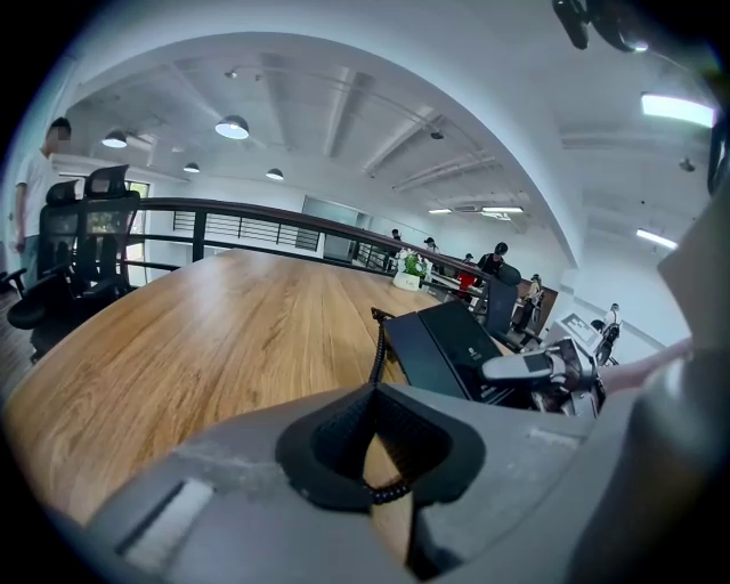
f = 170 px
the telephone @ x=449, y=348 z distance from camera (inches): 7.3
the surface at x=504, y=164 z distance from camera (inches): 93.9
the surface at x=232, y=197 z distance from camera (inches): 178.7
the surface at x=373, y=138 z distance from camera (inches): 133.8
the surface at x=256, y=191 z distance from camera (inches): 185.5
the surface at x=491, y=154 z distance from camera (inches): 91.9
